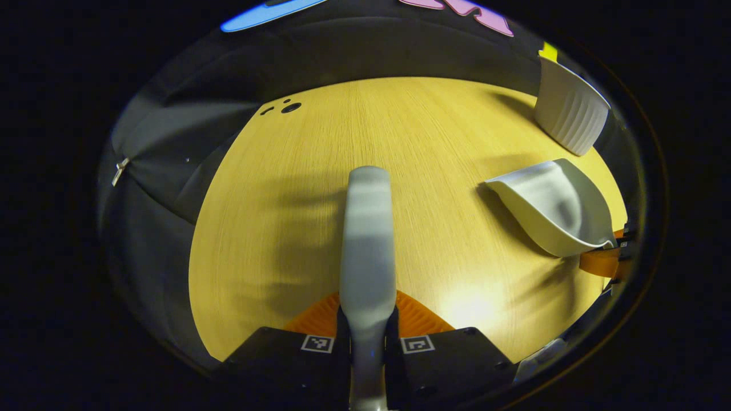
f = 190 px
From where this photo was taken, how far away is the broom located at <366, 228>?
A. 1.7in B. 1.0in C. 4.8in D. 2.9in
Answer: C.
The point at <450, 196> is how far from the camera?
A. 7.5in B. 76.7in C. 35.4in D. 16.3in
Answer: A.
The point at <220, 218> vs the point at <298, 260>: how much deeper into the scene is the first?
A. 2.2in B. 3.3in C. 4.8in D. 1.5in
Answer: D.
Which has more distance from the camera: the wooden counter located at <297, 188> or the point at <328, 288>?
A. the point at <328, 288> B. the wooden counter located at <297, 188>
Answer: B.
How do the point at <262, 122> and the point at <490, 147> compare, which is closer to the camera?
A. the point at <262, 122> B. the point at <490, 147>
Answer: B.
